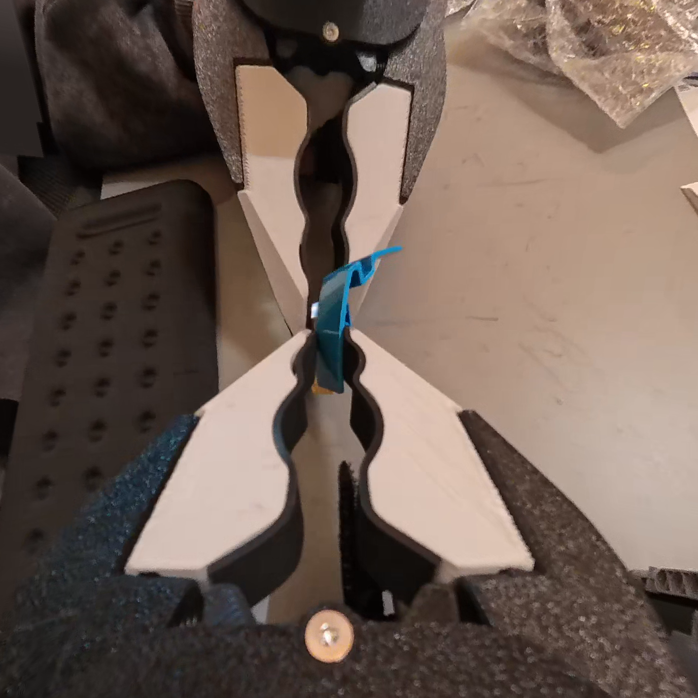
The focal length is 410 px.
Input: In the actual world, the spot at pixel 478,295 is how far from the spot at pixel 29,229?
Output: around 27.4 centimetres
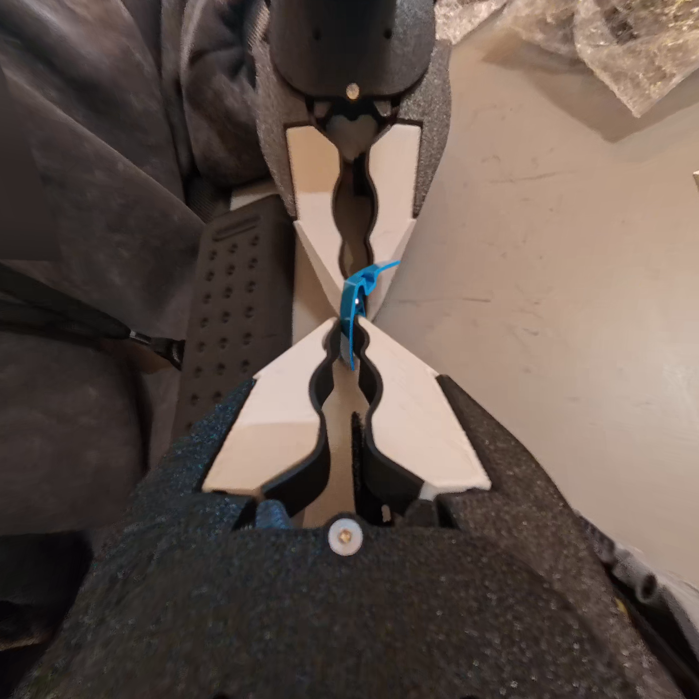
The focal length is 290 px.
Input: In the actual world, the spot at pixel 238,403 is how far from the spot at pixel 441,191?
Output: around 20.6 centimetres
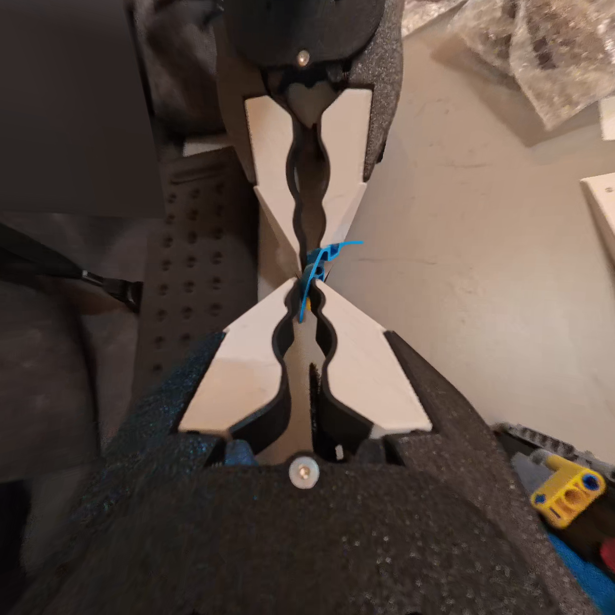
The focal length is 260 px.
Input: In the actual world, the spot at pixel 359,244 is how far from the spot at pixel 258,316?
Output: around 13.3 centimetres
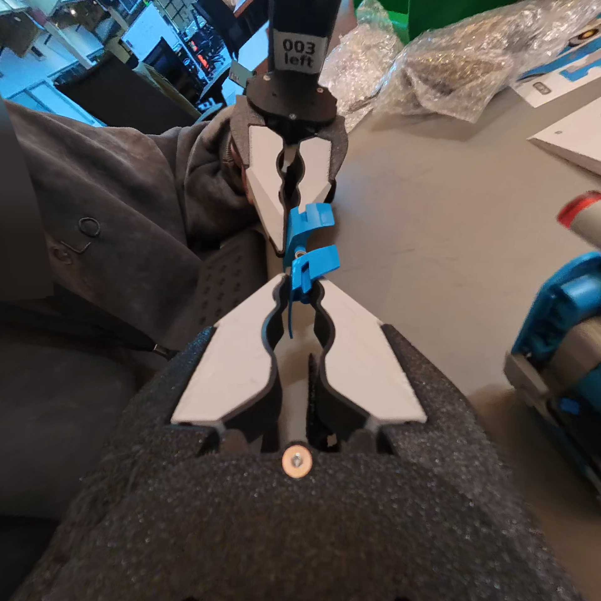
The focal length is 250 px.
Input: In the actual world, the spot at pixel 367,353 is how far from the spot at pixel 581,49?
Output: around 32.5 centimetres
